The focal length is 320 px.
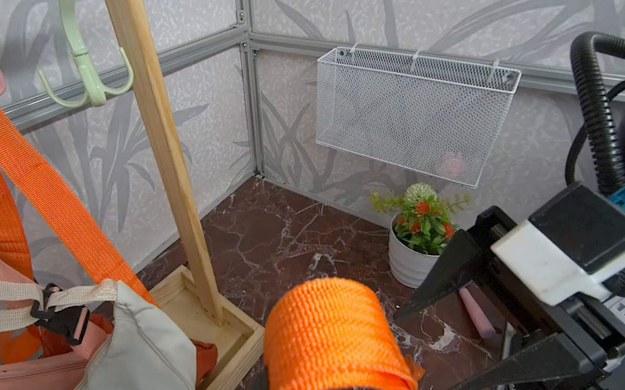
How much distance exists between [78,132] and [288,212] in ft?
1.676

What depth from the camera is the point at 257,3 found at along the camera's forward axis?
795 mm

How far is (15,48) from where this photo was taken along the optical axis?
43.0 centimetres

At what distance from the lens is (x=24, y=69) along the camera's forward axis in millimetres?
445

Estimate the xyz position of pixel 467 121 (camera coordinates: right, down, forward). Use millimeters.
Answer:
(279, -125, 637)

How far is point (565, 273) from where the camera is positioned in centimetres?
15.1

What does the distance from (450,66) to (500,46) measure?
0.080 metres

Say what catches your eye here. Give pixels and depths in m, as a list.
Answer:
- potted plant (421, 221): 0.608 m
- pink bag (16, 384): 0.374 m
- pale bag (125, 368): 0.355 m

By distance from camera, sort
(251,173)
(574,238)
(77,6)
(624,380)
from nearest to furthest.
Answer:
(574,238), (77,6), (624,380), (251,173)

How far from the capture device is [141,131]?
0.655 meters

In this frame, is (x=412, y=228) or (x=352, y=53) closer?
(x=412, y=228)

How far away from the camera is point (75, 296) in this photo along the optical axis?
0.944ft

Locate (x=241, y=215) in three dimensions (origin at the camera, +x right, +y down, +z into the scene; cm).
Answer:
(-19.9, 5.3, 85.4)

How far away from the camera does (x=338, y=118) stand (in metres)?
0.760

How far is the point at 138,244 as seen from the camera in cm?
72.1

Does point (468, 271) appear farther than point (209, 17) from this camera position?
No

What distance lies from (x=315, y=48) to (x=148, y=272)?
62.6cm

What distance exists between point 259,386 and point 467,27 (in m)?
0.705
